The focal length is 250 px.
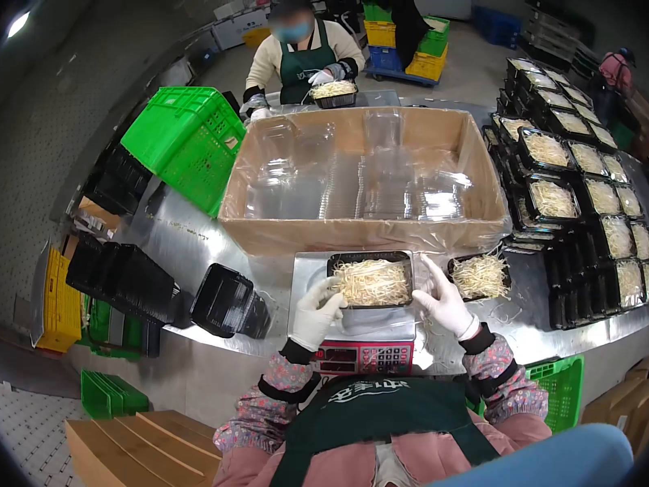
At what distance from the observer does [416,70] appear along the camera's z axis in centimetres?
206.7

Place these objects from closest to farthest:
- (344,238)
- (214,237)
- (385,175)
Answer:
1. (344,238)
2. (385,175)
3. (214,237)

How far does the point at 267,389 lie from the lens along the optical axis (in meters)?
0.359

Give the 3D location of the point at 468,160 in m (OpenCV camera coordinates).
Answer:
(0.455, -0.262, 0.662)

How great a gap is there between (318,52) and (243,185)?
28.05 inches

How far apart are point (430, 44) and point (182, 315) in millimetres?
2643

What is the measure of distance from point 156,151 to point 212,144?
193 millimetres

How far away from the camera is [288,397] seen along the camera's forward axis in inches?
14.00

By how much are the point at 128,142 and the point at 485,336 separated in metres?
1.238

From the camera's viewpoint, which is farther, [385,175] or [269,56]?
[269,56]

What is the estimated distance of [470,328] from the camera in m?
0.353

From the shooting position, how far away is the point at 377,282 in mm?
493

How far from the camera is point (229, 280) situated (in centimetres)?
68.2

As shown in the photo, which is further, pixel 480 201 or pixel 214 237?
pixel 214 237

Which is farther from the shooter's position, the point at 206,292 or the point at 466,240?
the point at 206,292

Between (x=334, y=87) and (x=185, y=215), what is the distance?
79.7 cm

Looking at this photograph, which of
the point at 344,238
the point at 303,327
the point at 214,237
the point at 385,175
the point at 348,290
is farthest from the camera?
the point at 214,237

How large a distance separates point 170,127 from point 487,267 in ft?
3.241

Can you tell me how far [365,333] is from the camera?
1.776 feet

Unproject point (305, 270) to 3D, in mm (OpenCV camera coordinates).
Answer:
(-46, 66, 601)

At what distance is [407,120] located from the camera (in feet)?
2.335

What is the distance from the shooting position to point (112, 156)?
2.717ft

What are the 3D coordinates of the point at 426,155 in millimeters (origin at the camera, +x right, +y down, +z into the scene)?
(359, -307, 784)
